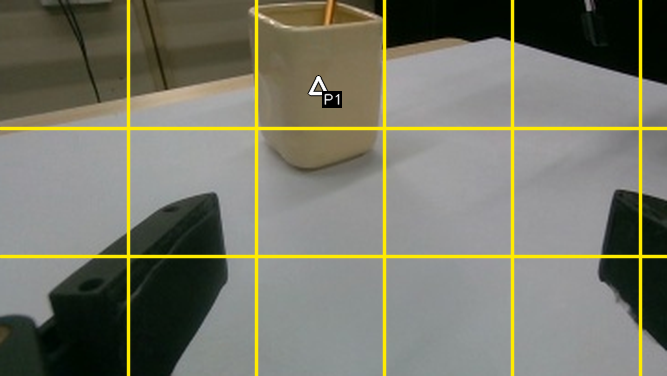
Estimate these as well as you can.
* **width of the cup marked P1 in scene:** 96 mm.
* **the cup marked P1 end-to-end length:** 137 mm.
